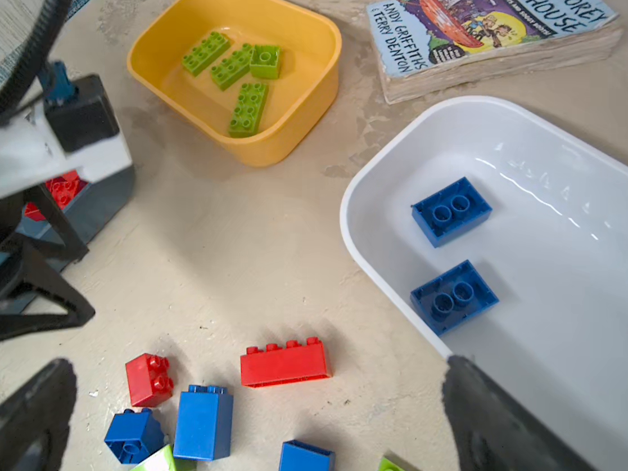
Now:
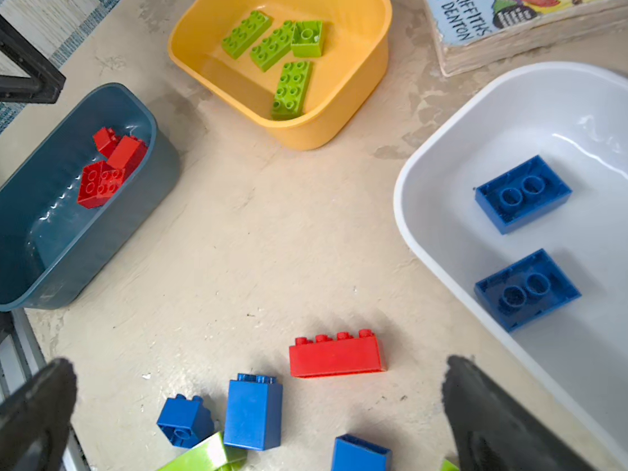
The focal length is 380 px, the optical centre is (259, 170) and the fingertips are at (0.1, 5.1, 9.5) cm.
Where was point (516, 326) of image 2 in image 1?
[445, 330]
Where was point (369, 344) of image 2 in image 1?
[316, 351]
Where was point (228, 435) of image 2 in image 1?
[178, 447]
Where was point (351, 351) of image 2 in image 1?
[299, 358]
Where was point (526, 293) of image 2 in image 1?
[454, 300]
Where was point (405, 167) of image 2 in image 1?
[350, 185]
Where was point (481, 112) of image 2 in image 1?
[417, 137]
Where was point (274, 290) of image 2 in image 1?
[227, 302]
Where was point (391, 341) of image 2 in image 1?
[336, 349]
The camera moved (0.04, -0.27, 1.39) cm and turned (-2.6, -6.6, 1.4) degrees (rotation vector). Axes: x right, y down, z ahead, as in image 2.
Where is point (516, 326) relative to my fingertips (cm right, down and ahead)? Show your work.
Match in image 1: (445, 330)
Lens distortion: small
Corrected for the turn = (445, 330) rotated by (2.6, 6.6, -1.4) degrees = (503, 315)
Parallax in x = 503 - 516 = -13 px
Pixels from centre = 503 - 259 = 244 px
Depth = (focal length * move right - pixels from centre * move ahead) / parallax = (380 * 0.04 - 244 * 1.39) / (-13) = (15.2 - 339.16) / (-13) = -323.96 / (-13) = 24.9 cm
Right of the camera: about 16.9 cm
Down from the camera: about 9.5 cm
From the fingertips = (right, down, depth) - fingertips = (16.9, 9.5, 24.9) - (0.1, 5.1, 9.5) = (16.8, 4.4, 15.4) cm
Between the fingers? no
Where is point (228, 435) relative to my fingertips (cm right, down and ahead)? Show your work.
Match in image 1: (178, 447)
Lens distortion: small
Corrected for the turn = (178, 447) rotated by (2.6, 6.6, -1.4) degrees = (231, 419)
Parallax in y = 419 - 435 = -16 px
Pixels from centre = 419 - 170 = 249 px
Depth = (focal length * move down - pixels from centre * move ahead) / parallax = (380 * (-0.27) - 249 * 1.39) / (-16) = (-102.6 - 346.11) / (-16) = -448.71 / (-16) = 28.0 cm
Right of the camera: about -2.3 cm
Down from the camera: about 18.2 cm
From the fingertips = (right, down, depth) - fingertips = (-2.3, 18.2, 28.0) - (0.1, 5.1, 9.5) = (-2.4, 13.1, 18.5) cm
Between the fingers? no
